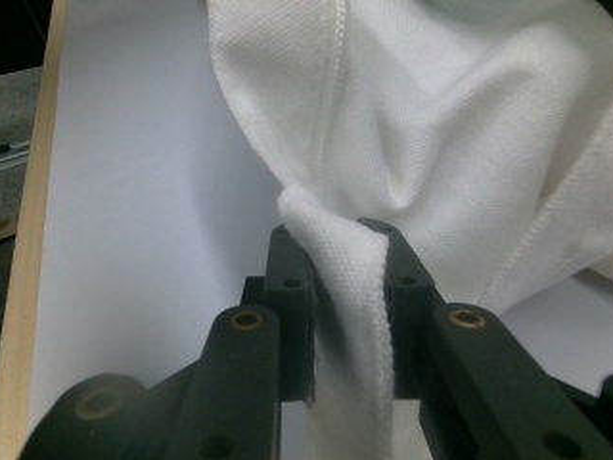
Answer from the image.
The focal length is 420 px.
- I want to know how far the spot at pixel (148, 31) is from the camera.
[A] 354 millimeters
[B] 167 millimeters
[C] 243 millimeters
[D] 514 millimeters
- [C]
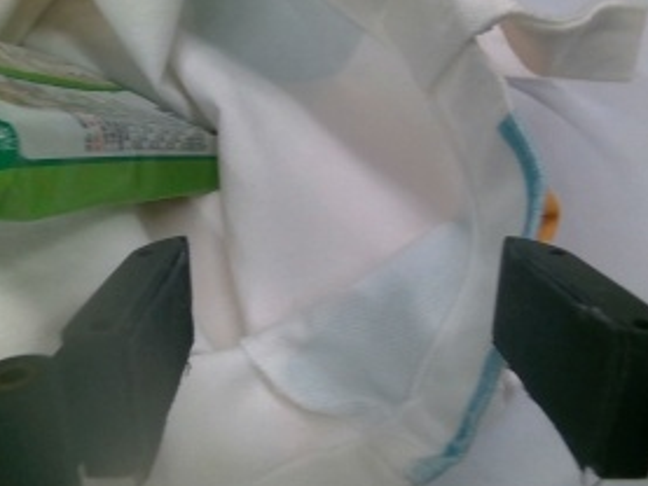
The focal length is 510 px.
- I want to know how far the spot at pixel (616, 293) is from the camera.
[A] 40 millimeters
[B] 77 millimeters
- [B]
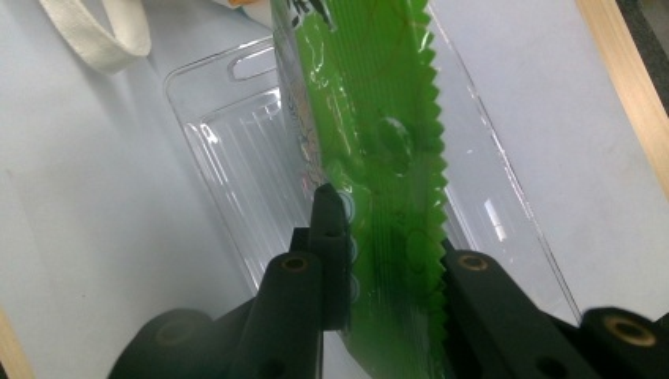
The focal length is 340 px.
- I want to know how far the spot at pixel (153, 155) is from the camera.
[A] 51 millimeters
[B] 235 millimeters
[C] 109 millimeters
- [B]
